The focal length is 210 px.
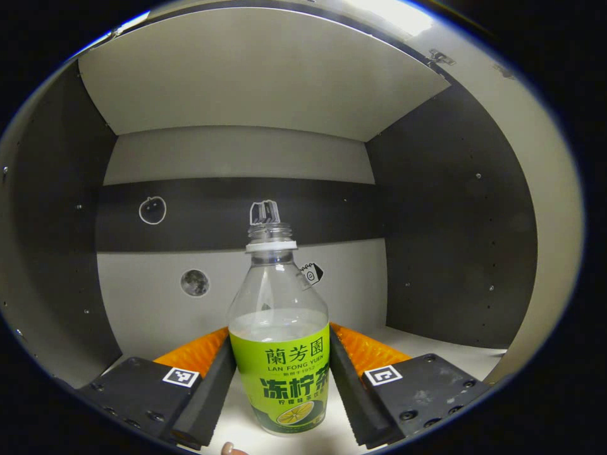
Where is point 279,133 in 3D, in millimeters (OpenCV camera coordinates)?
(-37, -182, 308)

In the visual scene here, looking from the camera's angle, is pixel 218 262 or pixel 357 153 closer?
pixel 218 262

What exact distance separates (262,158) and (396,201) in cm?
24.5

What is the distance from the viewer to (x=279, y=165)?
0.972 ft

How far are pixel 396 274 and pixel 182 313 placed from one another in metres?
0.358

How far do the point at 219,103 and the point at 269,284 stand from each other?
0.937ft

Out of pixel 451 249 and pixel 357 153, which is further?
pixel 357 153

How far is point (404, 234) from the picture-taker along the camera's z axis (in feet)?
1.065

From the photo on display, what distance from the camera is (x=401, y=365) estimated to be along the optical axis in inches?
2.58

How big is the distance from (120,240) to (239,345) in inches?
9.44

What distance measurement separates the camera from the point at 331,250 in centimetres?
30.6

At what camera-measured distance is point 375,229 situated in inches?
13.70

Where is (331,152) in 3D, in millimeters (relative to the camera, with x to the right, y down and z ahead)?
(52, -153, 341)

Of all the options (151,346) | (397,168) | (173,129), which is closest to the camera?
(151,346)

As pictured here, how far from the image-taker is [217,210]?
0.251 m

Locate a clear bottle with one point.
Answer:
[279,354]

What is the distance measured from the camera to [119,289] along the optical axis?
0.590 ft

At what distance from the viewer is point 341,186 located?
0.331 metres
